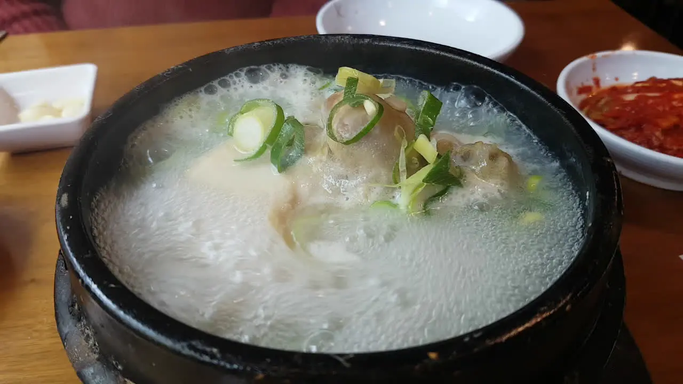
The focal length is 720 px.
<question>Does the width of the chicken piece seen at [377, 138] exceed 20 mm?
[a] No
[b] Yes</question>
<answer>[b]</answer>
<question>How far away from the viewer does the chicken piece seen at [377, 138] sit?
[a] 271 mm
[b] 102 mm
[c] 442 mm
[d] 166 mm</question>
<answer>[a]</answer>
